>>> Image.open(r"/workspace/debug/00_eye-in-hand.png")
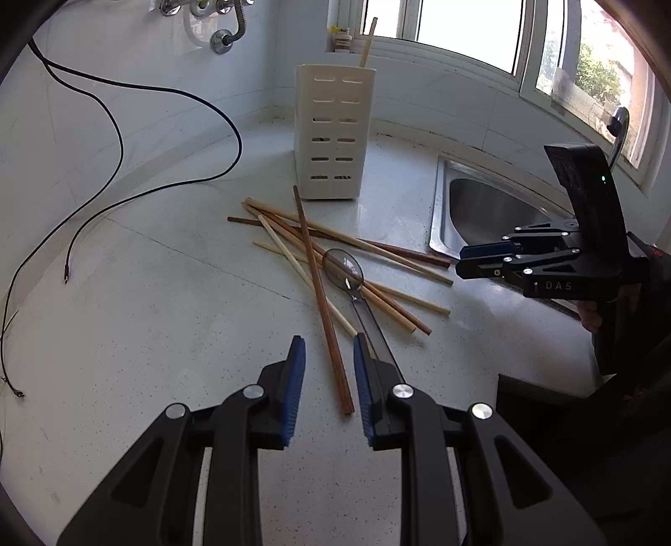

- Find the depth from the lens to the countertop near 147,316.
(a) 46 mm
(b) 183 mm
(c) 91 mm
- (b) 183 mm
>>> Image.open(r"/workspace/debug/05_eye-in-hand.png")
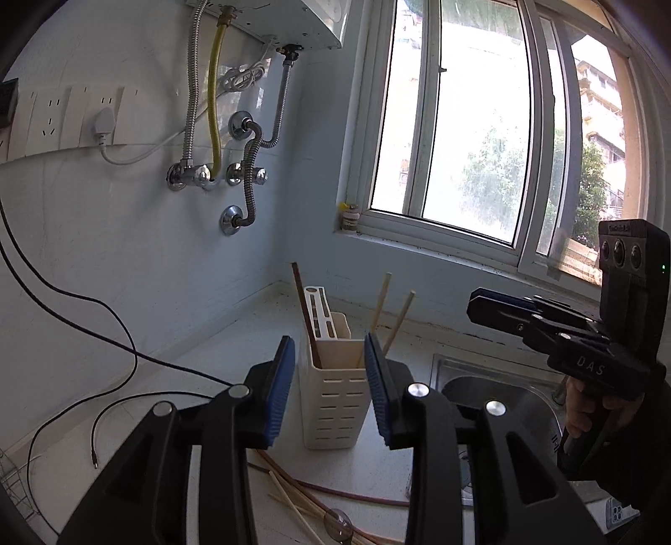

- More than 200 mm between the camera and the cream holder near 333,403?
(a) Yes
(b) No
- (a) Yes
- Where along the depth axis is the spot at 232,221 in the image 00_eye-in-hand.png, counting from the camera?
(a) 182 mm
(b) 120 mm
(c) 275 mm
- (c) 275 mm
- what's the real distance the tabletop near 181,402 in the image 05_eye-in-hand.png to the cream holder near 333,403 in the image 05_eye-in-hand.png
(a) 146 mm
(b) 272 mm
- (b) 272 mm
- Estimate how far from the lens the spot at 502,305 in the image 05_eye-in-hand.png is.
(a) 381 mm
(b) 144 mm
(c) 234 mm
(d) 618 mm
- (b) 144 mm
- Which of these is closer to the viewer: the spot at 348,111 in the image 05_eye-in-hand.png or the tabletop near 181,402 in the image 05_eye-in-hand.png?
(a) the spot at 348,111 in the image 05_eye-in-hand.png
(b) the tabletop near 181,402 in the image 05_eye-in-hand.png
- (b) the tabletop near 181,402 in the image 05_eye-in-hand.png
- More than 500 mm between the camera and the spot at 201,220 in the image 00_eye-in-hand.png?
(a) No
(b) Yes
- (a) No
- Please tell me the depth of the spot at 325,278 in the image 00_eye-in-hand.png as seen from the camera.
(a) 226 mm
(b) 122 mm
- (a) 226 mm
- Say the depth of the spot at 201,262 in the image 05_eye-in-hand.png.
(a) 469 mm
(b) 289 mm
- (a) 469 mm
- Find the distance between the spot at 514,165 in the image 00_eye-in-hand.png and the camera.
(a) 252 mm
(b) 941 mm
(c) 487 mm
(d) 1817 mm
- (c) 487 mm
